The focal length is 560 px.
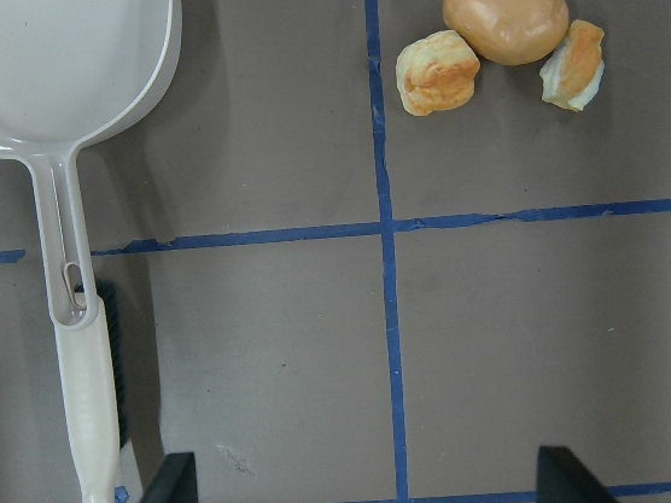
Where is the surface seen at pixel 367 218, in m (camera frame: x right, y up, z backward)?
(0.026, 0.027, -0.459)

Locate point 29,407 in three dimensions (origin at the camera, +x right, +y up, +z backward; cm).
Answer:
(-26.4, -13.5, -47.6)

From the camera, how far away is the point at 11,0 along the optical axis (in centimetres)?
44.5

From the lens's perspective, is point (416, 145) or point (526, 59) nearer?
point (526, 59)

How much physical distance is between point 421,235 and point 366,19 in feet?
0.578

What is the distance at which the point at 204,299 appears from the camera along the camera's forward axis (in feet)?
1.528

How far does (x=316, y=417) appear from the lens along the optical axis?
47.3cm

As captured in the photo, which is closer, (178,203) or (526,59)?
(526,59)

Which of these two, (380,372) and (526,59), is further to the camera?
(380,372)

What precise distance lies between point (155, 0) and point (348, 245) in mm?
247

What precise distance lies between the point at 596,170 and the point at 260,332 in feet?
0.991

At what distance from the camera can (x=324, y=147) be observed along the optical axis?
45.4cm

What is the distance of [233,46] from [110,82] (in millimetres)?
104

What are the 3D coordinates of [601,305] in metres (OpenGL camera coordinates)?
(0.217, -0.044, -0.463)

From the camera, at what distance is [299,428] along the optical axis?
474 mm

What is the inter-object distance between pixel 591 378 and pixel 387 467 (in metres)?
0.185

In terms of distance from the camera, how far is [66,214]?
0.394m

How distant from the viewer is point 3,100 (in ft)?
1.489

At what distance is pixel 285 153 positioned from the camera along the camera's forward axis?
0.455m

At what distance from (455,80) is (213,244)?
0.747ft

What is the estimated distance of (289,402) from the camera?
47.2 centimetres
